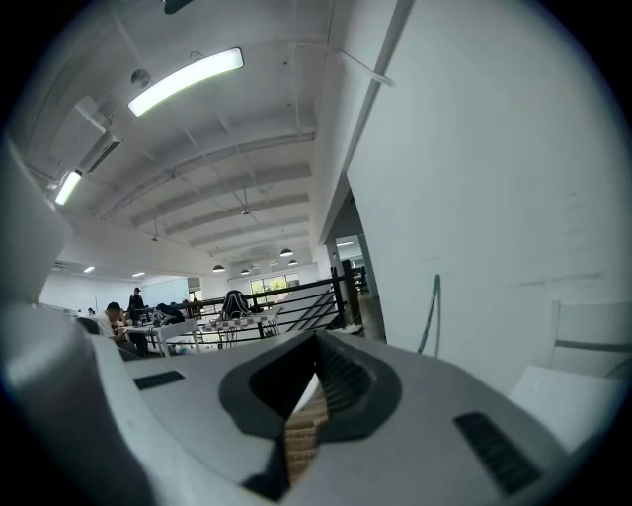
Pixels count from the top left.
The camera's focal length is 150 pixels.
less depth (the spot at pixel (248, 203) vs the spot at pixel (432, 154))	the spot at pixel (432, 154)
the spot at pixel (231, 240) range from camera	4.4 m
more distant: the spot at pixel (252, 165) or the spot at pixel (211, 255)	the spot at pixel (211, 255)
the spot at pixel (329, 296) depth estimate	2.9 m
